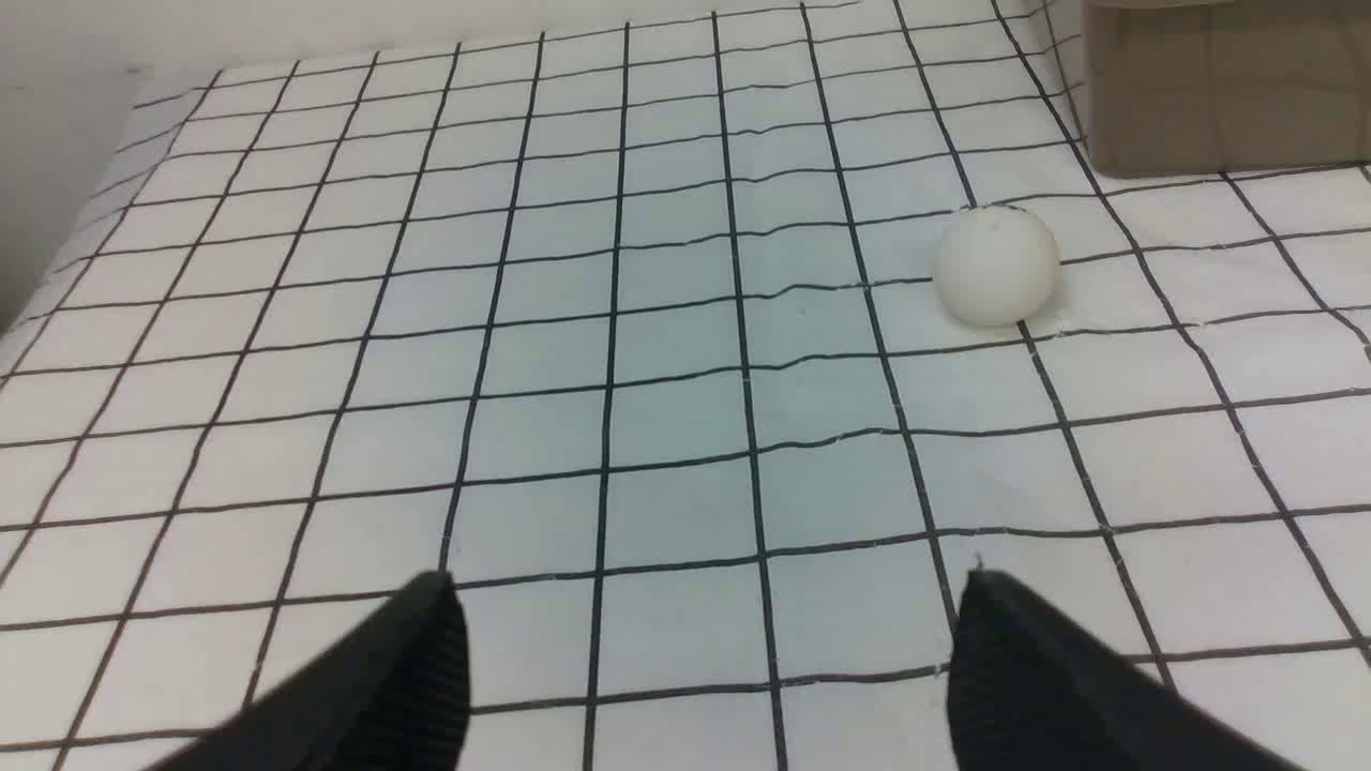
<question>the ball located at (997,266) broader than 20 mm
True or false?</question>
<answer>true</answer>
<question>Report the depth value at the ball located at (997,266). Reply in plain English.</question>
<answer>311 mm.</answer>
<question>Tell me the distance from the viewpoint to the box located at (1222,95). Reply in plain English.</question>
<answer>Approximately 343 mm.</answer>
